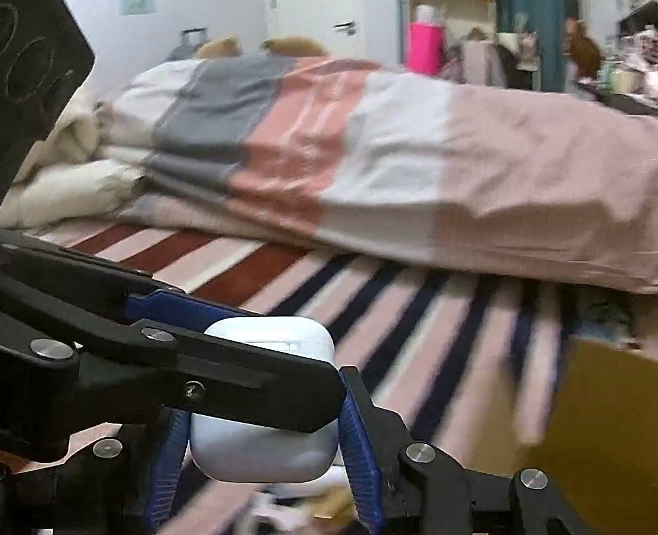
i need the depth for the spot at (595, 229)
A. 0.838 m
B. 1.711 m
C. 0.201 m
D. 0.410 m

D.

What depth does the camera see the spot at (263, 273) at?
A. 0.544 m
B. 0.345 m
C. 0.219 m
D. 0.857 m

A.

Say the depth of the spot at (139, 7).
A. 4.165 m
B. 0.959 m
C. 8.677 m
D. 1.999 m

D.

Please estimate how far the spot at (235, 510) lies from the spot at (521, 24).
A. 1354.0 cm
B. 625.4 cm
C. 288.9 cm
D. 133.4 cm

C.

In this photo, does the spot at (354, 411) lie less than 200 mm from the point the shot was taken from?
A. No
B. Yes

B.

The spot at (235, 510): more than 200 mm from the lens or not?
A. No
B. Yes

B.

